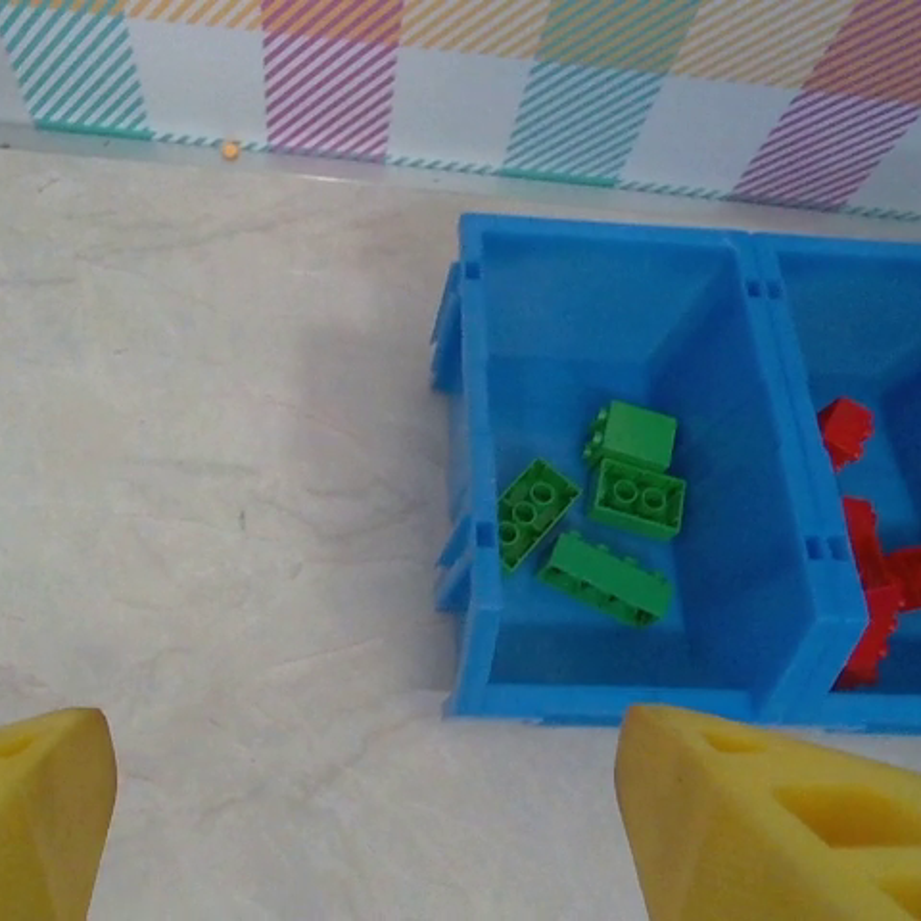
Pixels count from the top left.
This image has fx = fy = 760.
Query: Should a gripper that must stay clear of the red lego seen at (849, 426) avoid moving right from the green lego seen at (595, 576), as seen by the camera?
Result: Yes.
Query: If you extend the line from the red lego seen at (849, 426) through the green lego seen at (595, 576) beyond the green lego seen at (595, 576), does it keep heading right or left horizontally?
Result: Left.
Query: Taking the top-left corner as the origin, which would have the minimum y pixel coordinate, the green lego seen at (595, 576) or the red lego seen at (849, 426)?
Result: The red lego.
